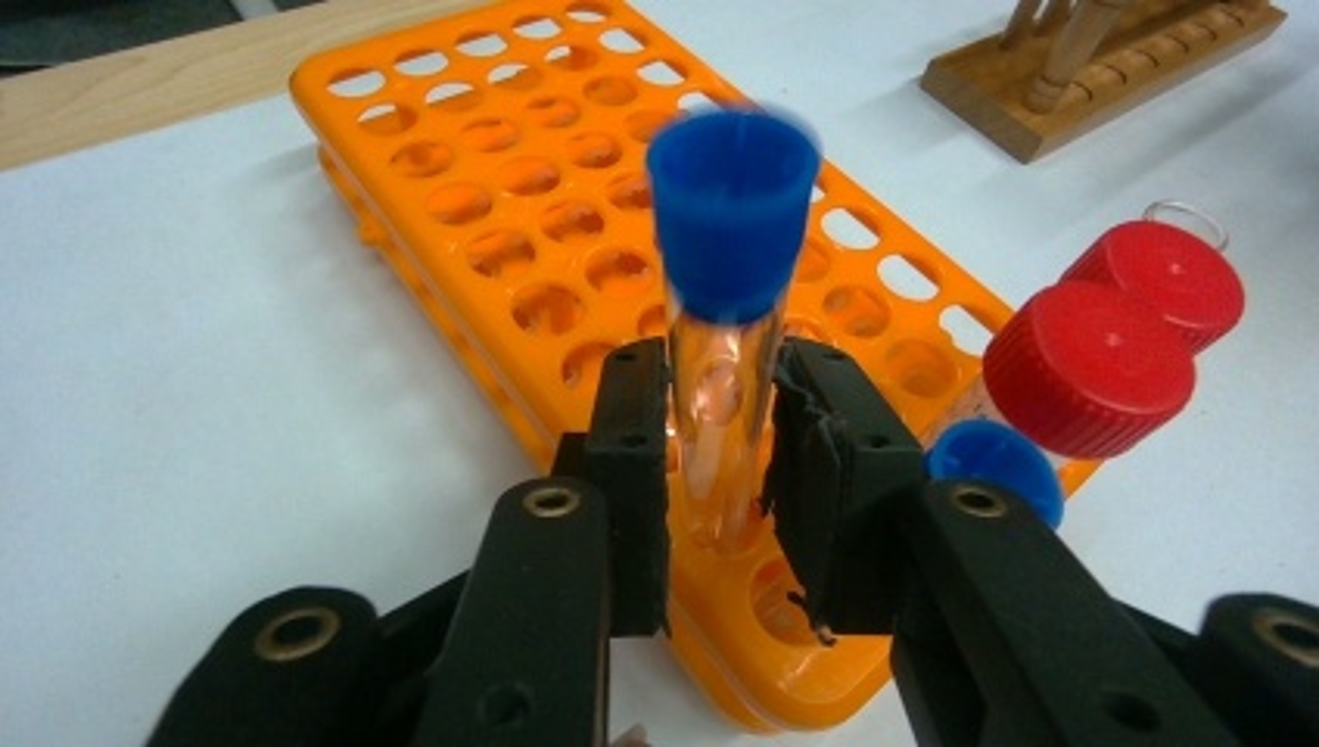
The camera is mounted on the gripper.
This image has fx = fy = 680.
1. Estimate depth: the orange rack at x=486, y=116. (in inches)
Roughly 8.3 inches.
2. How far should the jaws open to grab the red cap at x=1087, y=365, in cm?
Roughly 1.9 centimeters.
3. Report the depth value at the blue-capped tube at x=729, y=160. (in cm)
Roughly 6.2 centimeters.
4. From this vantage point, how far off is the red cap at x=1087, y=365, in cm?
Roughly 7.8 centimeters.
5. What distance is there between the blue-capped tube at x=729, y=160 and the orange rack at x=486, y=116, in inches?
Roughly 6.8 inches.
